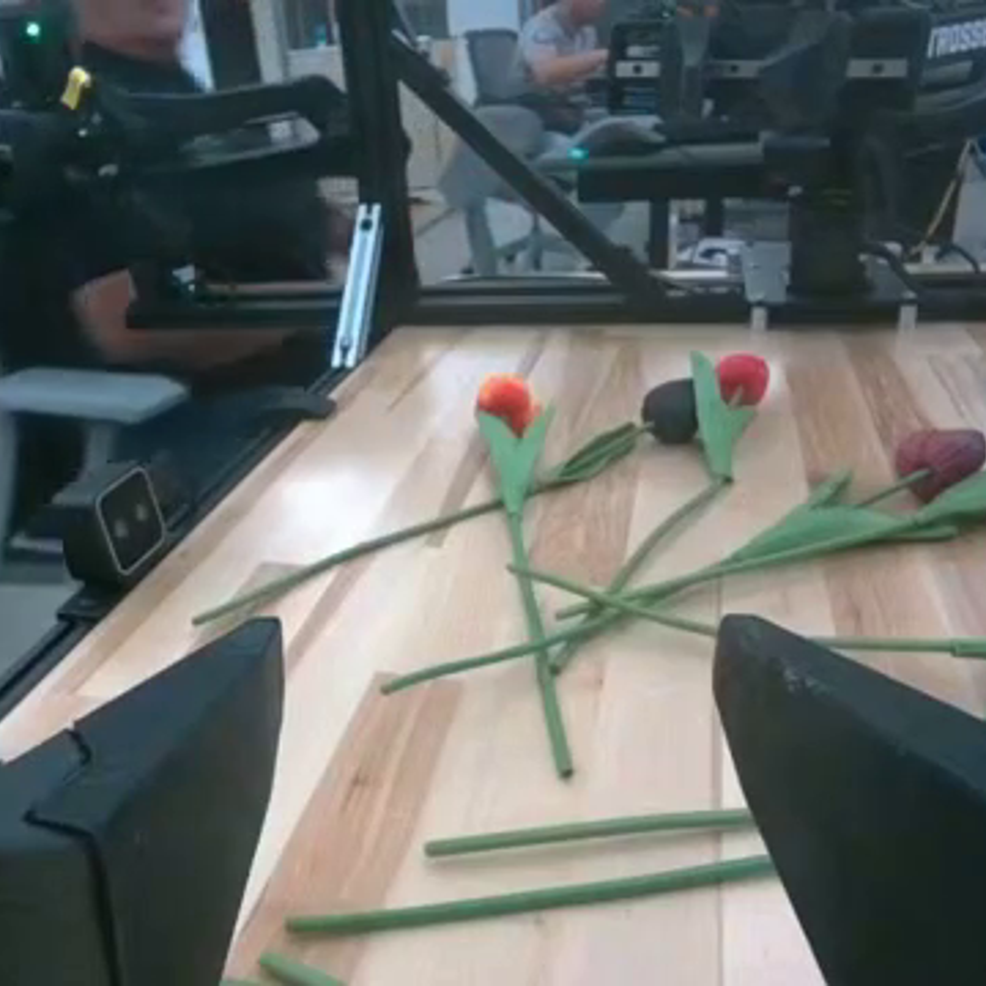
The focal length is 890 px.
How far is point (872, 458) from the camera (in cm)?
48.6
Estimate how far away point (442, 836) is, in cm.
28.4
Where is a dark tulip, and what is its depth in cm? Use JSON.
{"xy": [666, 412], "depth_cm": 51.7}
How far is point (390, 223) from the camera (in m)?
0.762
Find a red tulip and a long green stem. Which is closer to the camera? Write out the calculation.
Red tulip: pixel (940, 453), depth ≈ 42.6 cm
Long green stem: pixel (672, 880), depth ≈ 26.0 cm
Compare the depths: 26.0 < 42.6
Closer to the camera: long green stem
